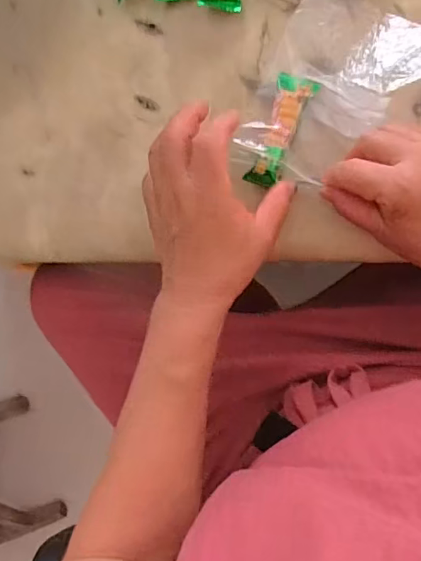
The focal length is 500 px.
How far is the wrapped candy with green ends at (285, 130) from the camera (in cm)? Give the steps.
Edges: (299, 78), (262, 187)
Actual span ≈ 8.7 cm
Span in the image = √((299 − 262)² + (187 − 78)²) = 115 px
Distance from the camera = focal length × actual span ÷ span in the image = 500 × 8.7 ÷ 115 = 37.8 cm
